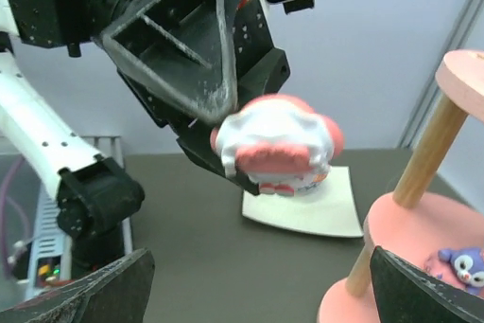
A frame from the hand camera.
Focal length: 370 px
end effector to the purple plastic bunny at pixel (x=472, y=263) axial - 6.9 cm
the purple plastic bunny at pixel (x=472, y=263) L-R distance from jaws - right: 16.0 cm
